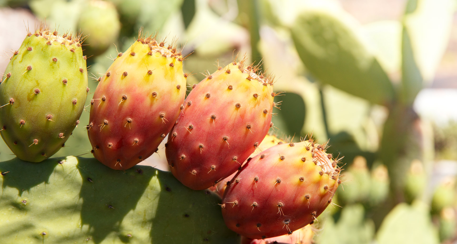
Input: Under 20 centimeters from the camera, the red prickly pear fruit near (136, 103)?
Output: Nope
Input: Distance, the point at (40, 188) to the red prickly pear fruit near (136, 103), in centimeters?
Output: Around 7.7 centimeters
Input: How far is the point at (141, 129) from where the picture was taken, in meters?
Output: Around 0.288 meters
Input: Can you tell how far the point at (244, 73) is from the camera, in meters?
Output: Around 0.298 meters
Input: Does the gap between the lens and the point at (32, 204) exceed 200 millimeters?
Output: Yep
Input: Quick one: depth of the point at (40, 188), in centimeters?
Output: Around 29.4 centimeters
